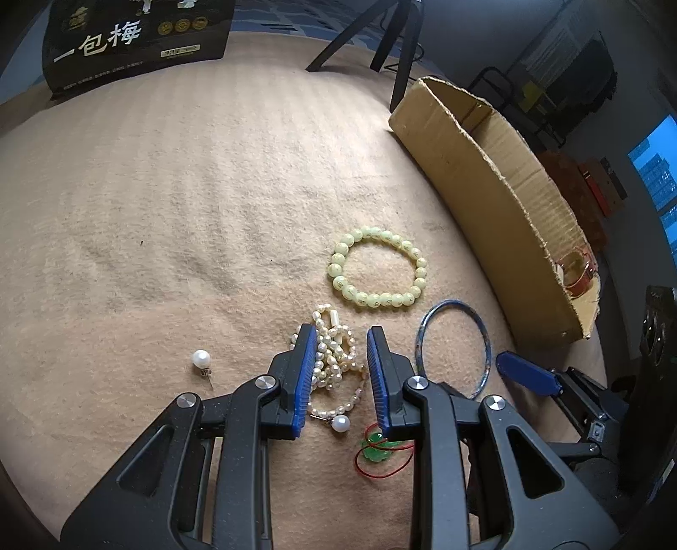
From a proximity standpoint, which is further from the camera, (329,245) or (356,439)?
(329,245)

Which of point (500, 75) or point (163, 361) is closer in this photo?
point (163, 361)

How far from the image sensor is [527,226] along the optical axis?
0.445 feet

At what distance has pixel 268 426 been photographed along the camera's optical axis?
0.06 meters

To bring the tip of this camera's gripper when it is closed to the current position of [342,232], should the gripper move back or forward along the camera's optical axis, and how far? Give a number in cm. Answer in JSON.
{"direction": "forward", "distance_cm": 2.8}

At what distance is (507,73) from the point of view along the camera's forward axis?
110.0 centimetres

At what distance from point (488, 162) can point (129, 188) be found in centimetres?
23.6

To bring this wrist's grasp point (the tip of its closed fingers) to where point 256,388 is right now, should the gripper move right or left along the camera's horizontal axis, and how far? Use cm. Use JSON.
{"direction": "left", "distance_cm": 2.6}

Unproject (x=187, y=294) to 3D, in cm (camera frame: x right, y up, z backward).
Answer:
(-7.4, -1.3, -11.1)

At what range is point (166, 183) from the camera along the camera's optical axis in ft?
0.42

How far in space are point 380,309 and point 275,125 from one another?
0.16 m

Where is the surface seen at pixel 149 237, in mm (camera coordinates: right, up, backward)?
(-103, 16, -113)

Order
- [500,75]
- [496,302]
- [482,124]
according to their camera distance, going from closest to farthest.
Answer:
[496,302] → [482,124] → [500,75]

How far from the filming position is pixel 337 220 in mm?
161

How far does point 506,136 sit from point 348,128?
0.22m

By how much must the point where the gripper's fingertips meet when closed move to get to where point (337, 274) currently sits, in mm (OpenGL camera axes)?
(-1, 30, -11)

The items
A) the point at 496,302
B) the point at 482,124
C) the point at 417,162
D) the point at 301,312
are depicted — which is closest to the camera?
the point at 301,312

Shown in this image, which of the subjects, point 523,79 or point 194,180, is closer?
point 194,180

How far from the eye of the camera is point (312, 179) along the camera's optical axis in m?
0.17

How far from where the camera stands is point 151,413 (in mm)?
81

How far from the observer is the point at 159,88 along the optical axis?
0.16m

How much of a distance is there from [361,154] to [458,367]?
0.18 metres

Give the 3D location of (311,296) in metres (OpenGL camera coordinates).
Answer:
(-0.014, -0.015, -0.134)

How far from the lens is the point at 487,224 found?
16.9 cm

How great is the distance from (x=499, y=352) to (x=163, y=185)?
262 millimetres

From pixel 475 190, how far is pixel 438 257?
0.06 meters

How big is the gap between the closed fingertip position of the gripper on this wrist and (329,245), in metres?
0.05
